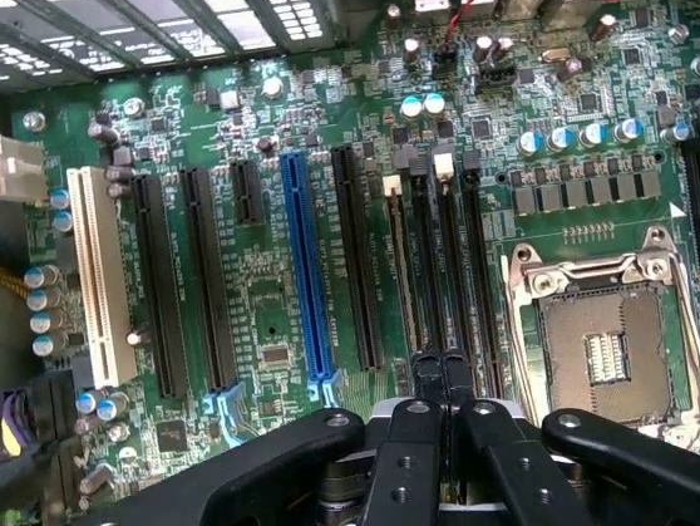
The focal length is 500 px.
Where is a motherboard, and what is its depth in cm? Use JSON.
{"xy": [266, 230], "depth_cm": 20.5}
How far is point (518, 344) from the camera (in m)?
0.20
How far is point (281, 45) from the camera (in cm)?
19.8
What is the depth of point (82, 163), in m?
0.20
